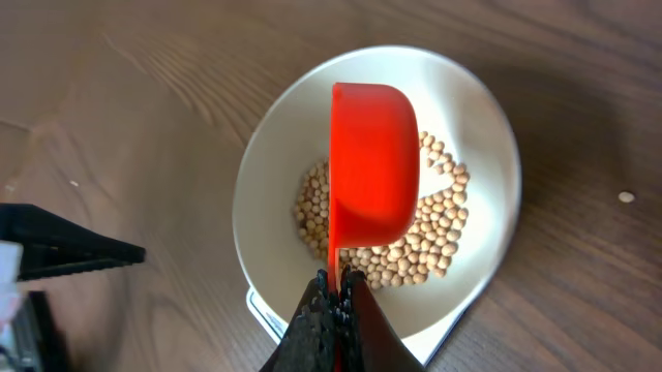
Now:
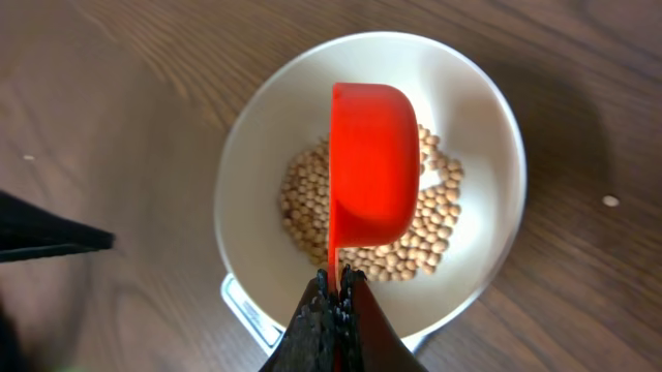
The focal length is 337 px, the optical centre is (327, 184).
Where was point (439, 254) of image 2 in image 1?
[448, 257]
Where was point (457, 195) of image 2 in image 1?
[464, 198]
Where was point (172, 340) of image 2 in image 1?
[203, 350]
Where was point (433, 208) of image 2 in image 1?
[441, 212]
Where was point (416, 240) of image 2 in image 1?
[426, 244]
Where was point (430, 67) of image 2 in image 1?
[430, 77]
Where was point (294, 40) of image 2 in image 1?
[306, 59]
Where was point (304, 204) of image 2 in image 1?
[318, 214]
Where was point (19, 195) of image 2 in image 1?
[66, 218]
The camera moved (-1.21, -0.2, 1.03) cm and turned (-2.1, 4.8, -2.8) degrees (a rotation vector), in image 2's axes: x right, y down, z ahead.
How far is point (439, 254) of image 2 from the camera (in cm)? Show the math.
Same point in image 1: (448, 257)
Lens distortion: small
Corrected for the turn = (448, 257) rotated by (2.1, -4.8, 2.8) degrees = (413, 247)
Disparity in x = 413 - 439 = -26 px
Pixels from centre = 413 - 327 = 86 px
Depth = (focal length * move right - pixels from centre * move ahead) / disparity = (337 * (-1.21) - 86 * 1.03) / (-26) = (-407.77 - 88.58) / (-26) = -496.35 / (-26) = 19.1 cm
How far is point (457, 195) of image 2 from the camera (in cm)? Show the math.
Same point in image 1: (464, 198)
Lens distortion: small
Corrected for the turn = (464, 198) rotated by (2.1, -4.8, 2.8) degrees = (431, 191)
Disparity in x = 431 - 457 = -26 px
Pixels from centre = 431 - 327 = 104 px
Depth = (focal length * move right - pixels from centre * move ahead) / disparity = (337 * (-1.21) - 104 * 1.03) / (-26) = (-407.77 - 107.12) / (-26) = -514.89 / (-26) = 19.8 cm
